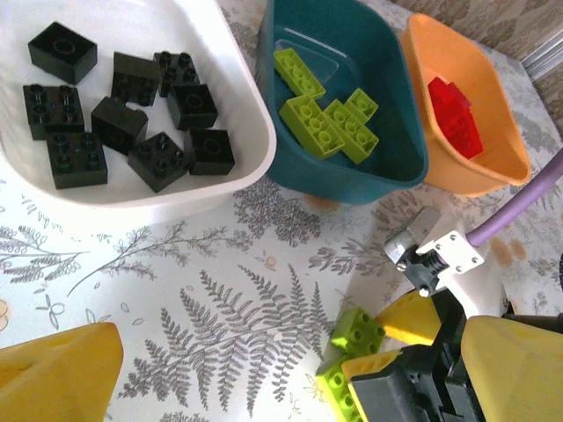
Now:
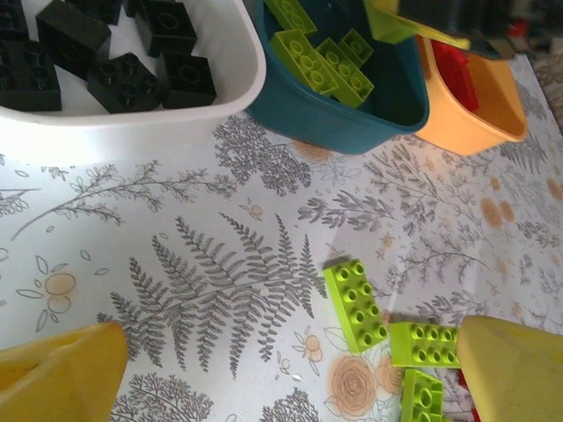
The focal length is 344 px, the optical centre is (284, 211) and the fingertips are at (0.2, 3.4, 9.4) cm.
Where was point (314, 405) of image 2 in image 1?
out of view
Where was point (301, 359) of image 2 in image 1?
[312, 399]
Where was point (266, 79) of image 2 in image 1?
[278, 148]
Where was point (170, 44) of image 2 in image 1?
[195, 121]
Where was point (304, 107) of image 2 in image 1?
[313, 167]
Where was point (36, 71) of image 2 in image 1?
[90, 156]
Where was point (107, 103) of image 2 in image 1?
[143, 174]
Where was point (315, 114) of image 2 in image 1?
[323, 173]
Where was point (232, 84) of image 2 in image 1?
[249, 153]
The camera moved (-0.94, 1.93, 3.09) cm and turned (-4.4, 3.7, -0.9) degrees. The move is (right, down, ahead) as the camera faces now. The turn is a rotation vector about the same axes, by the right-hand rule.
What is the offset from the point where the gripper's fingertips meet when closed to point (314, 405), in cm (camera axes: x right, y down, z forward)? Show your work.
Match in image 1: out of view, so can't triangulate
Depth ≈ 21.9 cm
Right of the camera = (x − centre x) × depth / focal length = (314 − 284) × 21.9 / 344 = 1.9 cm
Down from the camera = (y − centre y) × depth / focal length = (405 − 211) × 21.9 / 344 = 12.4 cm
Offset = (right, down, depth) − fingertips = (1.9, 12.4, 21.9) − (0.2, 3.4, 9.4) = (1.7, 9.0, 12.5) cm
If I closed now, would that point be between the fingertips? no
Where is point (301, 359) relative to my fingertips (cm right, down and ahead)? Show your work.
Match in image 1: (312, 399)
Lens distortion: small
Corrected for the turn = (312, 399) rotated by (4.4, -3.7, 0.9) degrees = (286, 366)
Shift in x = 286 − 301 = -15 px
Pixels from centre = 286 − 284 = 2 px
Depth = (focal length × move right − pixels from centre × move ahead) / shift = (344 × (-0.94) − 2 × 3.09) / (-15) = (-323.36 − 6.18) / (-15) = -329.54 / (-15) = 22.0 cm
Right of the camera = (x − centre x) × depth / focal length = (301 − 284) × 22.0 / 344 = 1.1 cm
Down from the camera = (y − centre y) × depth / focal length = (359 − 211) × 22.0 / 344 = 9.5 cm
Offset = (right, down, depth) − fingertips = (1.1, 9.5, 22.0) − (0.2, 3.4, 9.4) = (0.9, 6.1, 12.6) cm
If I closed now, would that point be between the fingertips? no
